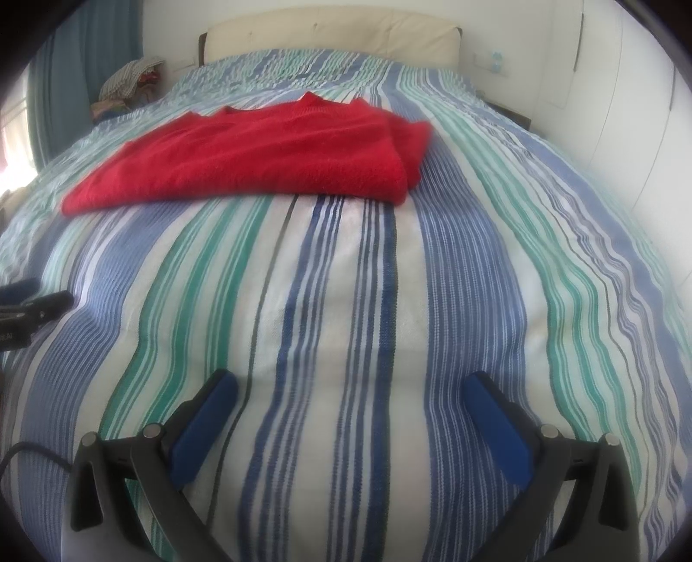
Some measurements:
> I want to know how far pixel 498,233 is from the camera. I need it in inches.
5.7 inches
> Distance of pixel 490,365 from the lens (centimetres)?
9.2 centimetres
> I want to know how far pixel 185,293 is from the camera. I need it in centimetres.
10.0 centimetres
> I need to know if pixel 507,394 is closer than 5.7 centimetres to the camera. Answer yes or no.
no
